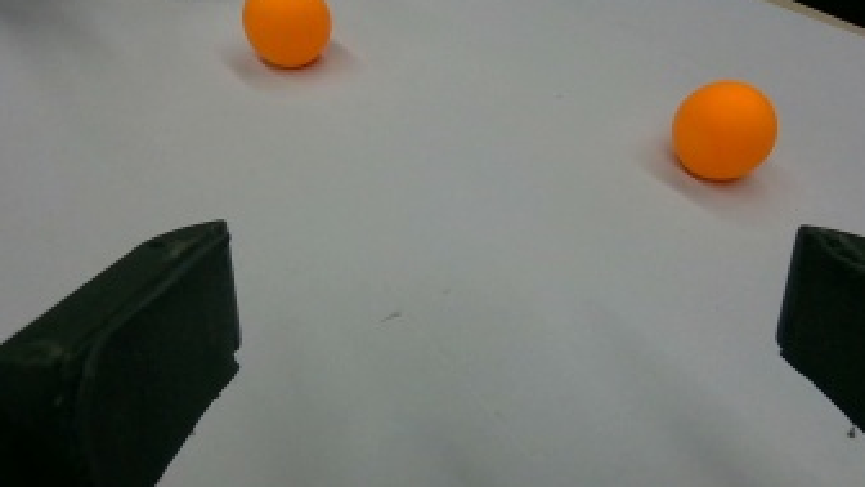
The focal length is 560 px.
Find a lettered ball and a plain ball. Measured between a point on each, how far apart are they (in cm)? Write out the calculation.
Lettered ball: at (289, 21), depth ≈ 24.7 cm
Plain ball: at (724, 130), depth ≈ 21.6 cm
Gap across the image ≈ 18.5 cm
Depth gap = 24.7 - 21.6 = 3.1 cm
Distance = sqrt(gap across the image^2 + depth gap^2) = sqrt(18.5^2 + 3.1^2) = 18.8 cm
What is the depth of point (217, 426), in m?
0.141
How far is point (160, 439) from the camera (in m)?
0.065
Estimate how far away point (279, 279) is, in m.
0.177
